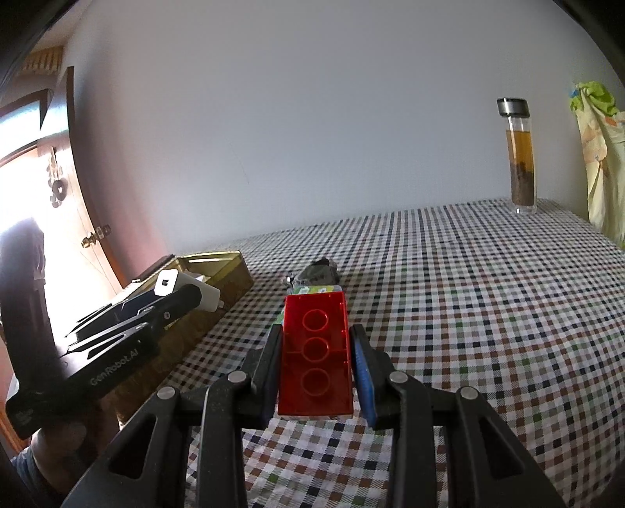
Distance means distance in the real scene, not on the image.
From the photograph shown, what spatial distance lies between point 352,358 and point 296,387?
0.03 meters

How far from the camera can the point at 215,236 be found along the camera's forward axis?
65.1 cm

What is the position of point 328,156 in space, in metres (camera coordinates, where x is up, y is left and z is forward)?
(0.234, -0.027, 0.461)

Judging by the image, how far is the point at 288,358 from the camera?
10.2 centimetres

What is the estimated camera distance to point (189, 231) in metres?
0.67

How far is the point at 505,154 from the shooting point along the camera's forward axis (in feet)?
1.11

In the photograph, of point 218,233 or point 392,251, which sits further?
point 218,233

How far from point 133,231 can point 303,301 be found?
39.39 inches

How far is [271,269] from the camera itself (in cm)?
38.2

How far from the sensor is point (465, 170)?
0.39m

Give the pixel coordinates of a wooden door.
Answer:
(78, 203)

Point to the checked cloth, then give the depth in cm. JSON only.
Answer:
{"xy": [488, 313], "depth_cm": 17.2}

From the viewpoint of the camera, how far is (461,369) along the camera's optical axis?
138mm

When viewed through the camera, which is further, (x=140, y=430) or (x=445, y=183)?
(x=445, y=183)

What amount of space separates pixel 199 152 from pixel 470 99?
0.65 m

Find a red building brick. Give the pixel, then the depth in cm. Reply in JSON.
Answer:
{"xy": [315, 354], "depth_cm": 10.4}

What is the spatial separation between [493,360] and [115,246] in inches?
49.06

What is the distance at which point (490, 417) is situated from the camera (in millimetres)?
48

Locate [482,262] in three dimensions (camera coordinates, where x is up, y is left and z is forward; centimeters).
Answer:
(0.7, -20.0, 23.7)

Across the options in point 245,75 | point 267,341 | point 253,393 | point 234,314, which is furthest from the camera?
point 245,75
